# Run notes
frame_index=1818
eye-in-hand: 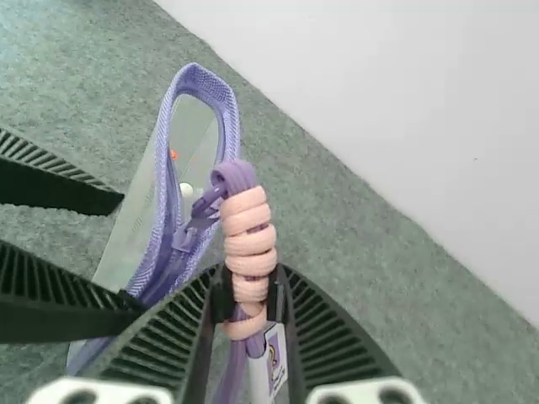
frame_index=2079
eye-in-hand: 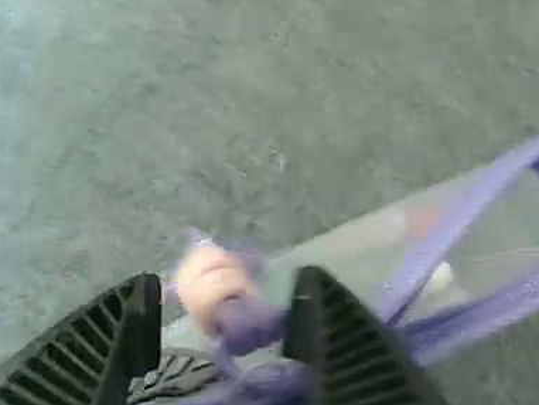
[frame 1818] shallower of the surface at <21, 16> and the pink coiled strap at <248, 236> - The pink coiled strap at <248, 236>
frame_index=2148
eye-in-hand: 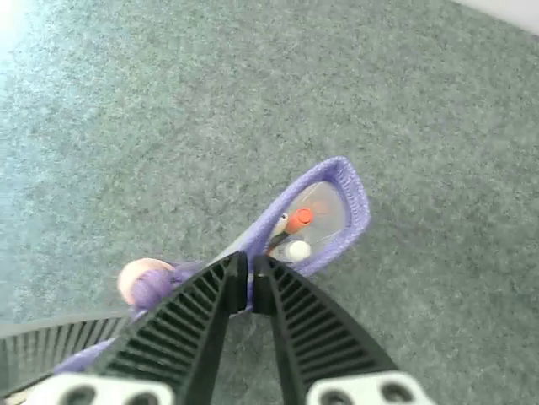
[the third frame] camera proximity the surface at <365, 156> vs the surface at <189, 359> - The surface at <189, 359>
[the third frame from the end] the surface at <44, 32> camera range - 0.45 metres
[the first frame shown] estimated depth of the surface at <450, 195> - 0.51 metres
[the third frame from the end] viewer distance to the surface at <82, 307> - 0.12 metres
